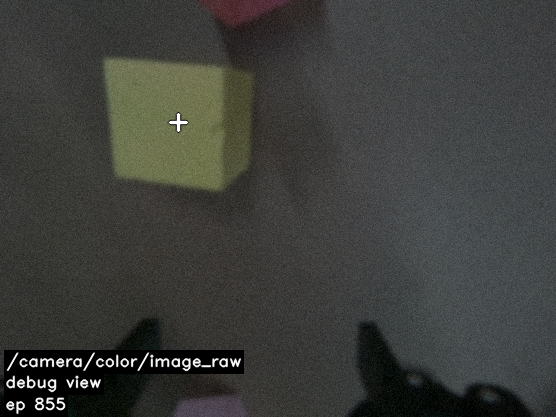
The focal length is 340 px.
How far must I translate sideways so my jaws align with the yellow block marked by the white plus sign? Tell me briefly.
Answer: Close to 3.9 cm to the left.
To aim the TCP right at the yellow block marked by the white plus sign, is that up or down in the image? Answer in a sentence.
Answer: Camera frame says up.
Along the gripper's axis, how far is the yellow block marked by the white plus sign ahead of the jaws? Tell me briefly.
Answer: 0.6 cm.
